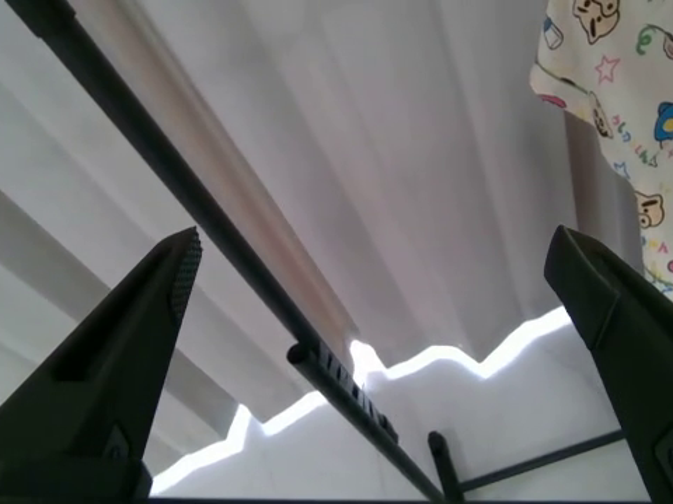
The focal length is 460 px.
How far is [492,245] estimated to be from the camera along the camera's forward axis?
3.291 feet

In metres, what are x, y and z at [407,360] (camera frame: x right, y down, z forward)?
(0.190, 0.295, 1.234)

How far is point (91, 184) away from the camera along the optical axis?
747 millimetres

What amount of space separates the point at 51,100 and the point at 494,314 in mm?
1012

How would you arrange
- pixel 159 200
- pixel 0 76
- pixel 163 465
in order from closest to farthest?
pixel 0 76, pixel 159 200, pixel 163 465

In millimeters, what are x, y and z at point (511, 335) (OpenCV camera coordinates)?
(443, 214, 1159)

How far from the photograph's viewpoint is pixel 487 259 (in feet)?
3.360

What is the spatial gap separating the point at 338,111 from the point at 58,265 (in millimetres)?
582

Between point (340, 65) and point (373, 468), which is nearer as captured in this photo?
point (340, 65)

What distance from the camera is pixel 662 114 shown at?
0.399m

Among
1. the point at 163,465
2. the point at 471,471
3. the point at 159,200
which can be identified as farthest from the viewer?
the point at 163,465

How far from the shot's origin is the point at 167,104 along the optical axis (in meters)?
0.705

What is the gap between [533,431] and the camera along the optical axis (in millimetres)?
1011

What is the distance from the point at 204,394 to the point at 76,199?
61.4cm

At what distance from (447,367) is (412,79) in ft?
2.438

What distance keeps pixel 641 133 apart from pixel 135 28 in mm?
634

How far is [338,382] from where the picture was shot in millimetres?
476

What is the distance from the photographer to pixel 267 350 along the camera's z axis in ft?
3.622

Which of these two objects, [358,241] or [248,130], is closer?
[248,130]

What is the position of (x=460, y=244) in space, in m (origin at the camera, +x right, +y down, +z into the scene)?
(0.265, -0.015, 0.981)

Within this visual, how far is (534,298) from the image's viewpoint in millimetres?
1142

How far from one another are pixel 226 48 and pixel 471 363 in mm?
914

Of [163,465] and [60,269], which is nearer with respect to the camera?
[60,269]
